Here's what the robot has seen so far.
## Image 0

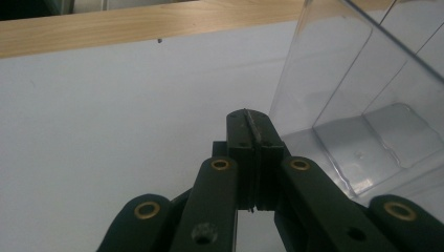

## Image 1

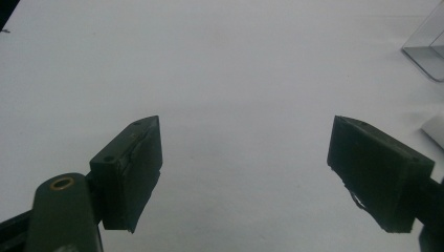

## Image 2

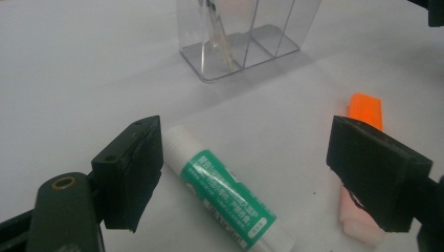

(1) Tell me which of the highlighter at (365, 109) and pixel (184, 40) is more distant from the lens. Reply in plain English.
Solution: Of the highlighter at (365, 109) and pixel (184, 40), the camera is farther from pixel (184, 40).
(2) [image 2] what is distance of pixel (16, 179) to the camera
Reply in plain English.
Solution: In camera coordinates, pixel (16, 179) has a depth of 0.145 m.
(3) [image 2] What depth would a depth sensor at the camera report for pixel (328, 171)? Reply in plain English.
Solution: Judging by eye, pixel (328, 171) is 0.167 m from the camera.
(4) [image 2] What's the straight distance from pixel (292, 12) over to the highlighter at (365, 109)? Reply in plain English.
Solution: Measured point to point, pixel (292, 12) and the highlighter at (365, 109) are 0.105 m apart.
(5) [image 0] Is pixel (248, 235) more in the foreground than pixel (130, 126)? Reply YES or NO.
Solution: YES.
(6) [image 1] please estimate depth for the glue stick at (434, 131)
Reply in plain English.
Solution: The estimated depth of the glue stick at (434, 131) from the camera is 0.177 m.
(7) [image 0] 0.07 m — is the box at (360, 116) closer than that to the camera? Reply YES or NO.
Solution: NO.
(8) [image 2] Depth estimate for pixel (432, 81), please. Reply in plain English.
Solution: Judging by eye, pixel (432, 81) is 0.243 m from the camera.
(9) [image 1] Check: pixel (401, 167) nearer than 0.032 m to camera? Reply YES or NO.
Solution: NO.
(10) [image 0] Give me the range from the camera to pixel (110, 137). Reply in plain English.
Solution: From where the picture was taken, pixel (110, 137) is about 0.153 m away.
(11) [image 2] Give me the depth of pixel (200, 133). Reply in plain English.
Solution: The depth at pixel (200, 133) is 0.179 m.
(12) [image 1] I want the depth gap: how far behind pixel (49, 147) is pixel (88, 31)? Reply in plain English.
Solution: Subtracting the depth of pixel (49, 147) from that of pixel (88, 31) gives 0.076 m.
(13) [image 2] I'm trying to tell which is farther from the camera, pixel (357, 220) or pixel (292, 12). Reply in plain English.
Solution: Comparing how far pixel (357, 220) and pixel (292, 12) are from the camera, the farther is pixel (292, 12).
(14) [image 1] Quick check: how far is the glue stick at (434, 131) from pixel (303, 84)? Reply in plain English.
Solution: Going straight from the glue stick at (434, 131) to pixel (303, 84) covers 0.106 m.
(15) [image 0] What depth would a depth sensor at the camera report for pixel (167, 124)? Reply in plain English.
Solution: Pixel (167, 124) has a depth from the camera of 0.160 m.
